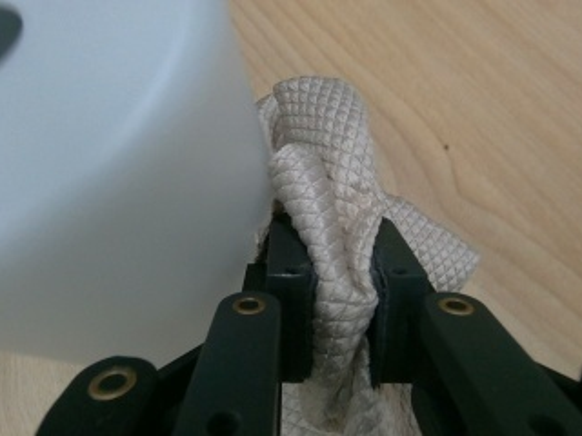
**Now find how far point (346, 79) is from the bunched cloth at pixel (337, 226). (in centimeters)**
14.0cm

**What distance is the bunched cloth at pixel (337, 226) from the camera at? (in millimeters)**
88mm

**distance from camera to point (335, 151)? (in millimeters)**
96mm

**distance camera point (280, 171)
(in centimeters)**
9.0cm

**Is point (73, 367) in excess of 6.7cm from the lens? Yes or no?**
yes

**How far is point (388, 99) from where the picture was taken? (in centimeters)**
19.6cm

